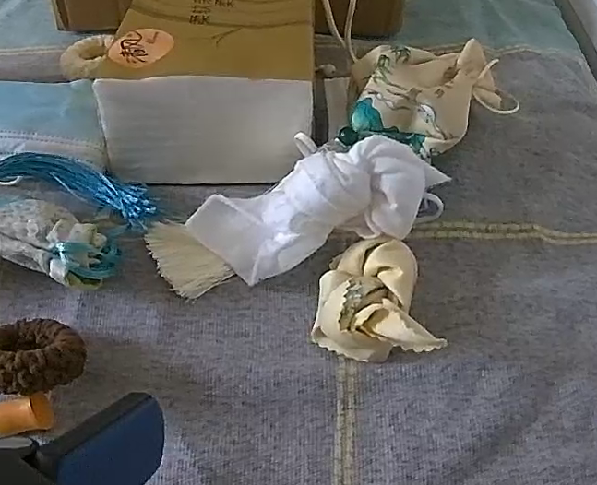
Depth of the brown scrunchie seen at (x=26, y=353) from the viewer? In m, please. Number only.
0.226
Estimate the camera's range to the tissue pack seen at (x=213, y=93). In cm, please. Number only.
28.6
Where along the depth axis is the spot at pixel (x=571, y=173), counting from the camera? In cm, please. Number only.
32.4
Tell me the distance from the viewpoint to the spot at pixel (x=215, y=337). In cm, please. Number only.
26.4
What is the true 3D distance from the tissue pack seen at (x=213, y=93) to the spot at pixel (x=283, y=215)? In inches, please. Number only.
2.6
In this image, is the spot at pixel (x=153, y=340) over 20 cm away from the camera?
yep
